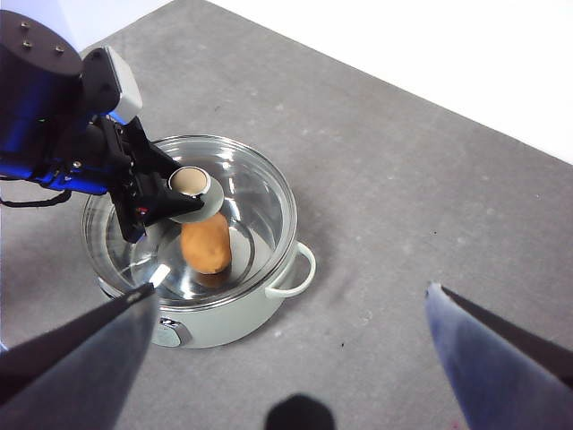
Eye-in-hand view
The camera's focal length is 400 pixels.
which way in the cam pic up or down so the jaws face the pot at (208,311)
down

Tool tip moves 10cm along its heading. Still short of the pot at (208,311) afterwards? Yes or no?
yes

State the lateral offset of the orange-brown potato at (206,241) with respect to the gripper tips.
left: 10.5cm

